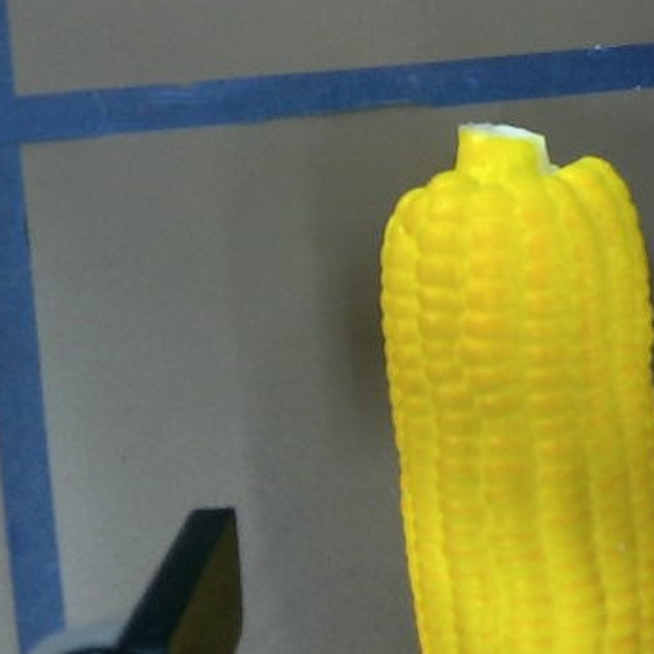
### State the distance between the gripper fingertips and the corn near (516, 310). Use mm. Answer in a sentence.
The corn is located 42 mm from the end effector's fingertips.

